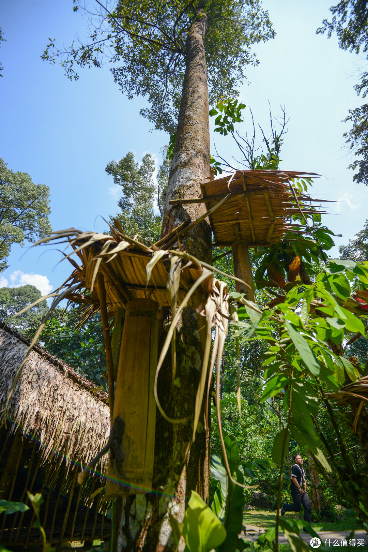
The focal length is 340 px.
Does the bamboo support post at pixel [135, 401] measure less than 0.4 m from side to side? Yes.
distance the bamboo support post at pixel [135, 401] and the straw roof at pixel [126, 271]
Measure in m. 0.56 m.
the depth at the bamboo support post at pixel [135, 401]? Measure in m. 1.33 m.
